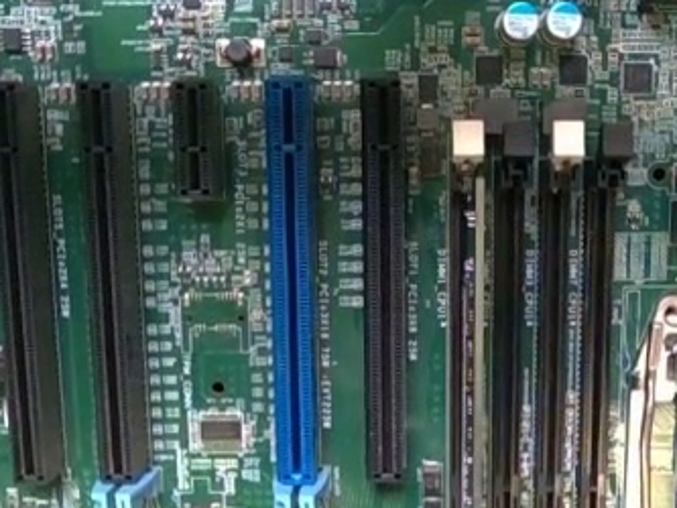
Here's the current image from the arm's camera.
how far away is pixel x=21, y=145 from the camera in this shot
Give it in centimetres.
It's 18.3 cm away.
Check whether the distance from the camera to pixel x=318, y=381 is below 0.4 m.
Yes
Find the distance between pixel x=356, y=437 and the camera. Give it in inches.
It's 7.5 in away.
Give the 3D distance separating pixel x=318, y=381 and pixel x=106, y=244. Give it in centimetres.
My estimate is 5.7 cm.
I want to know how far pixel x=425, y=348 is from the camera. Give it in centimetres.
Roughly 18.6 cm from the viewpoint.
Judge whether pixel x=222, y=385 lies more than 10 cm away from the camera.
Yes
